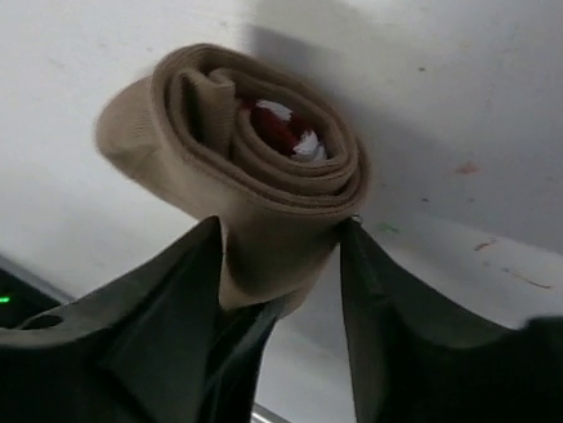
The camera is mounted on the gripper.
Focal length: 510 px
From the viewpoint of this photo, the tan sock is 0.124 metres away.
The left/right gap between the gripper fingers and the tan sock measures 0.010 metres left.
